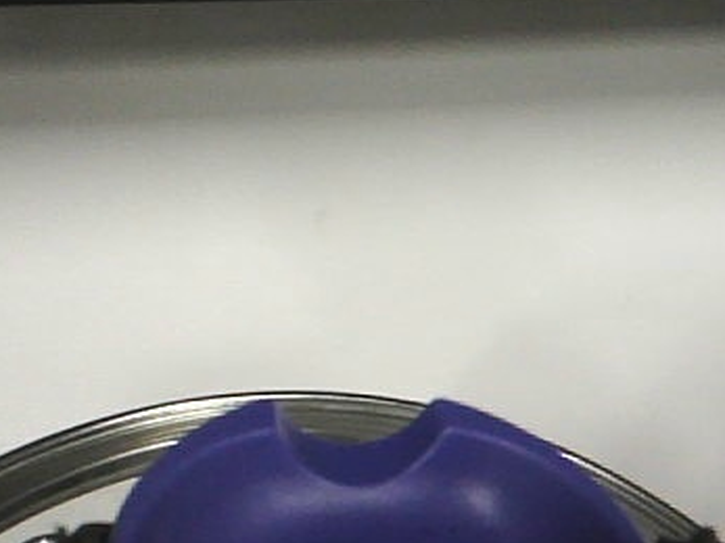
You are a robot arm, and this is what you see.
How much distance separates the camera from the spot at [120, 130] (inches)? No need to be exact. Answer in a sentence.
The camera is separated from the spot at [120, 130] by 11 inches.
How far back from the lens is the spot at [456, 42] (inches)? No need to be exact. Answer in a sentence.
From the lens, the spot at [456, 42] is about 11 inches away.
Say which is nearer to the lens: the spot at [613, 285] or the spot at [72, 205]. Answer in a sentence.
Between the spot at [613, 285] and the spot at [72, 205], the one more in the foreground is the spot at [72, 205].
